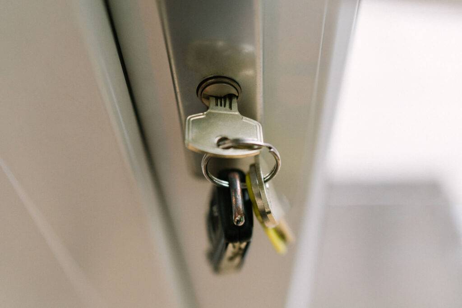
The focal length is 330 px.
the key in lock at (220, 121) vs the yellow keychain nearer = The key in lock.
straight-line distance the key ring at (245, 144) to the lock at (217, 89) = 26 millimeters.
sensor-to-key ring at (245, 144) distance = 99 millimeters.
distance from camera to the lock at (217, 89) = 113 millimeters.
Euclidean distance the key in lock at (220, 121) to the yellow keychain at (274, 232) = 56 millimeters.
